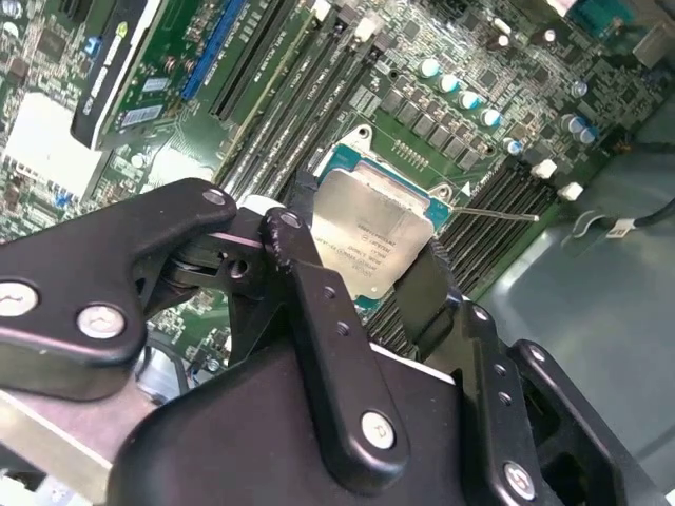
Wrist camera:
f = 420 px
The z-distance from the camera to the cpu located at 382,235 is 14.8 centimeters.
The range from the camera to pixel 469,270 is 25.6 centimeters.
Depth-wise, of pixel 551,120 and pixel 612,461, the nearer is pixel 612,461.
